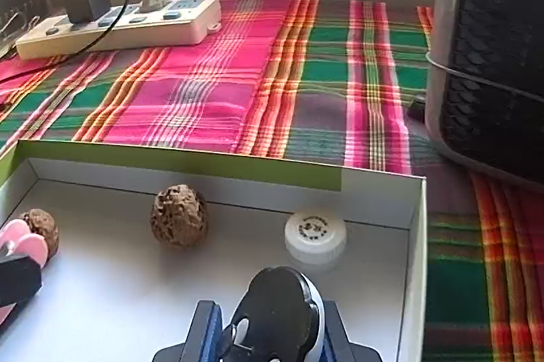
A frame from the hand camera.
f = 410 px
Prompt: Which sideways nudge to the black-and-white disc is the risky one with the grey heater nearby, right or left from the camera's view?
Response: Right

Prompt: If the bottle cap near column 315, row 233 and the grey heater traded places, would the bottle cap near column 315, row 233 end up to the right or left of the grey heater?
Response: Right

